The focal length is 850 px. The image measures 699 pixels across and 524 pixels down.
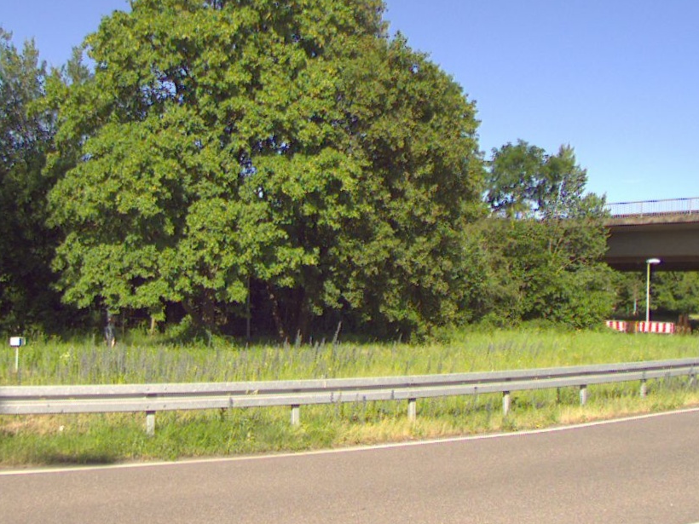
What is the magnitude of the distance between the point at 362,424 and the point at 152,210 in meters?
9.94

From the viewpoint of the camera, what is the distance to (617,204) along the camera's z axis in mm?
51254

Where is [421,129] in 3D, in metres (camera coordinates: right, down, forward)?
(1.75, -3.29, 22.83)

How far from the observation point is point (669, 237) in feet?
186

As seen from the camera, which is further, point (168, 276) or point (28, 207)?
point (28, 207)

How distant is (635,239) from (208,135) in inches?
1626

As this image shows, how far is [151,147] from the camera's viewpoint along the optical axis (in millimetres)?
19749

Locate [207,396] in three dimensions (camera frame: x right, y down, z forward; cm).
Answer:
(-169, 155, 995)

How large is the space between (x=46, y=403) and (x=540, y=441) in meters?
6.02

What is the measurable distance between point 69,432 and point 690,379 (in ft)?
38.5

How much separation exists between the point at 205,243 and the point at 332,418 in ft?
33.9

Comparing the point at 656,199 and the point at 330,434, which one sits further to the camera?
the point at 656,199

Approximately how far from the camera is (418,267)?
969 inches

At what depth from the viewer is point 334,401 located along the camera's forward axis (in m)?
12.8

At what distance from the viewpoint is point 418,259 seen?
24.5 meters

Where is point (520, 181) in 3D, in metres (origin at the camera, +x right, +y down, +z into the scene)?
(9.29, -4.30, 50.73)

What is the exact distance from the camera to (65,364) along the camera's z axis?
15108mm

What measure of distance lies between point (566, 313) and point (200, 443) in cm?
4200

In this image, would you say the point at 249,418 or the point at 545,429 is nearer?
the point at 249,418

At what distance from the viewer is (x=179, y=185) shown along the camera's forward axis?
20.5 m

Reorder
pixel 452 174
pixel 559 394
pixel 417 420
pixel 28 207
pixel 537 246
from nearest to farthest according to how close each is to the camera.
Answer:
1. pixel 417 420
2. pixel 559 394
3. pixel 452 174
4. pixel 28 207
5. pixel 537 246

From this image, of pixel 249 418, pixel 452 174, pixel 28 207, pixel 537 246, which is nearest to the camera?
pixel 249 418

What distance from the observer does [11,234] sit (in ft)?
93.7
